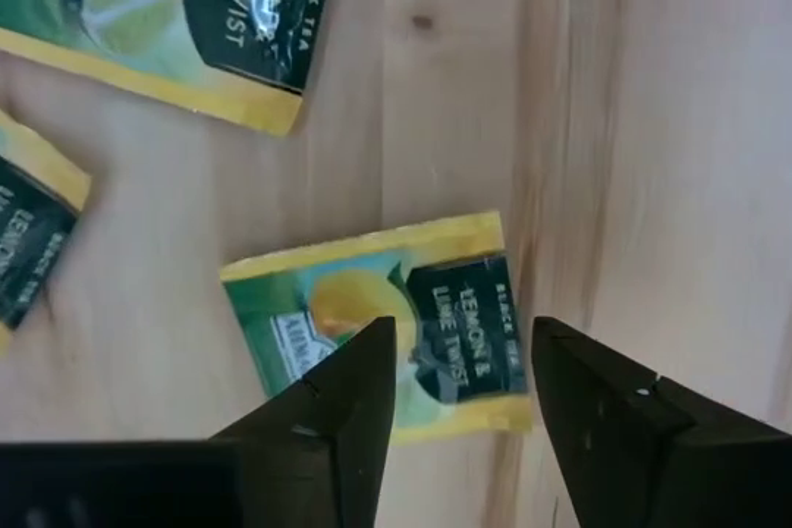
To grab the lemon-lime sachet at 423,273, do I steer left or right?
left

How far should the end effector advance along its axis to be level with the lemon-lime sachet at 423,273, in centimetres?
2.2 cm

